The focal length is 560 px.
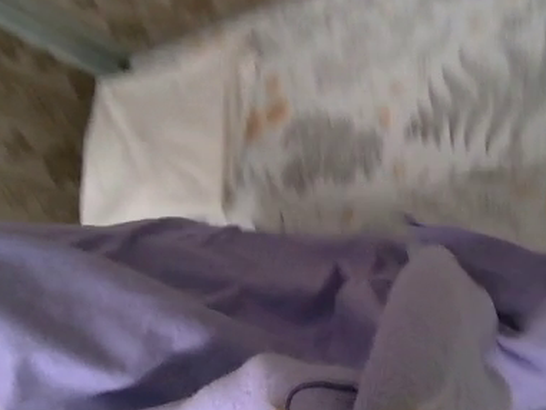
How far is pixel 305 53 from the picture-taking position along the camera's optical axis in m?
0.605

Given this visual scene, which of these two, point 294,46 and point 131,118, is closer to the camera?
point 294,46

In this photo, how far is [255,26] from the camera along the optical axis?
0.680 metres

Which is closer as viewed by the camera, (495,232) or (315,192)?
(495,232)

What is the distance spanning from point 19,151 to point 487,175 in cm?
65.1

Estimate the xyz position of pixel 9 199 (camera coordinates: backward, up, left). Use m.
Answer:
(-0.798, 0.007, 0.358)

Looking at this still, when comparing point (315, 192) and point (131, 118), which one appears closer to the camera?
point (315, 192)

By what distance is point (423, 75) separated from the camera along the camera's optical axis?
0.491 metres

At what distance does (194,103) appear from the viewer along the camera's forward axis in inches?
26.77

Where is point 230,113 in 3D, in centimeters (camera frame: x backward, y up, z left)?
(-62.4, 10.0, 4.6)

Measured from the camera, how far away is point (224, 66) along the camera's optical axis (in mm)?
659

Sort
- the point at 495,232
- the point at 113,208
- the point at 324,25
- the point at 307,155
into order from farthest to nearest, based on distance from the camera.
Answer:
1. the point at 113,208
2. the point at 324,25
3. the point at 307,155
4. the point at 495,232

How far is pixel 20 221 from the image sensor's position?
32.34 inches

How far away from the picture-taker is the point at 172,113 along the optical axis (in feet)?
2.311

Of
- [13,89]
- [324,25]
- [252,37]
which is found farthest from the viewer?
[13,89]

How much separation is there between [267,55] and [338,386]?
1.950 ft

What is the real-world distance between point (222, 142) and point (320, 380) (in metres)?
0.534

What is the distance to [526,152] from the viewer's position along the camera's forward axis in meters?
0.405

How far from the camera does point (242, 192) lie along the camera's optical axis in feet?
1.985

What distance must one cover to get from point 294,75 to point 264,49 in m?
0.071

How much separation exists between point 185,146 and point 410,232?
0.320 m

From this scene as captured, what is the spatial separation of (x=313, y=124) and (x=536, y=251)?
0.263m

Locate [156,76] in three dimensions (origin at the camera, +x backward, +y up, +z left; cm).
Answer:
(-75.2, 16.8, 15.0)
